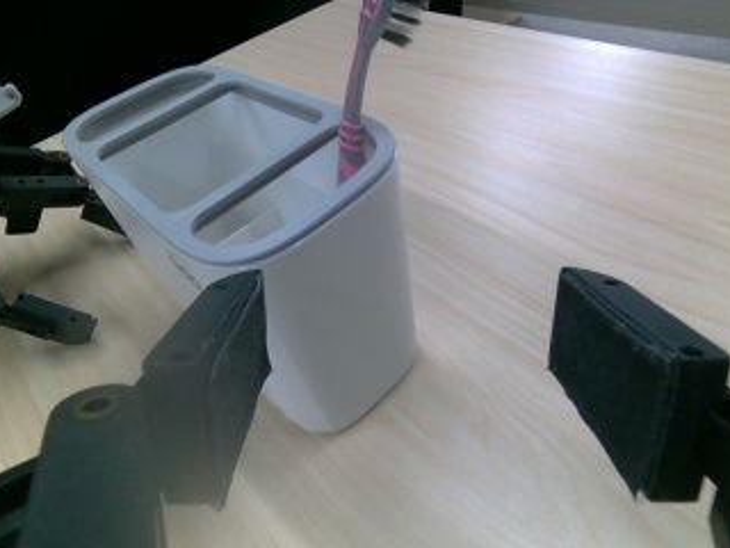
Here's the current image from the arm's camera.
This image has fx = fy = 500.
Q1. Can you tell how far the point at (220, 313) is from the camera?
A1. 8.2cm

Q2. Can you tell how far the point at (432, 160) is from the camera?
A2. 35.1cm

Q3. Can you tell how far the point at (546, 409) is from the camera?
A3. 20.9cm

Q4. Can you tell how far the point at (295, 167) is from the camera?
A4. 17.2cm

Q5. Can you tell how far the point at (439, 466) is from the camera?
A5. 20.0cm

Q6. Can you tell how far the point at (473, 336) is from the camera?
A6. 24.1cm

